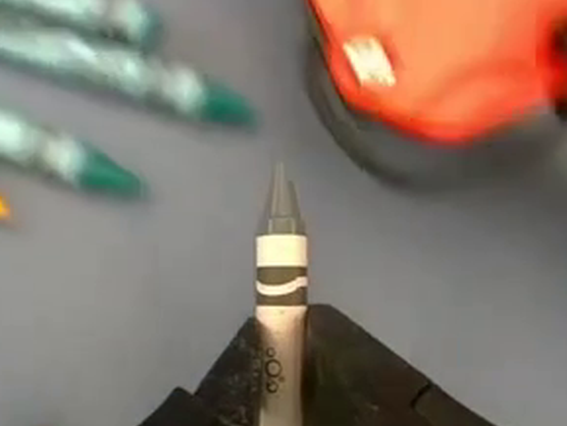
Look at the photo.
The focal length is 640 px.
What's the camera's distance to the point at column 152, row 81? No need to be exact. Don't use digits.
thirteen centimetres
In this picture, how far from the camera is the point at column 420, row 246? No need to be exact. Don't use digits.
thirteen centimetres
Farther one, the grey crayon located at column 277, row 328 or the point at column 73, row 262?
the point at column 73, row 262
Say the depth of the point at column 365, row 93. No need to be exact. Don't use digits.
eleven centimetres
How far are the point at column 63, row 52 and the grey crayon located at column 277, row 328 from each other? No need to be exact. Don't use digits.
eight centimetres
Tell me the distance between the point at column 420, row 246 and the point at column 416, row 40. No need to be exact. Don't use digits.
four centimetres
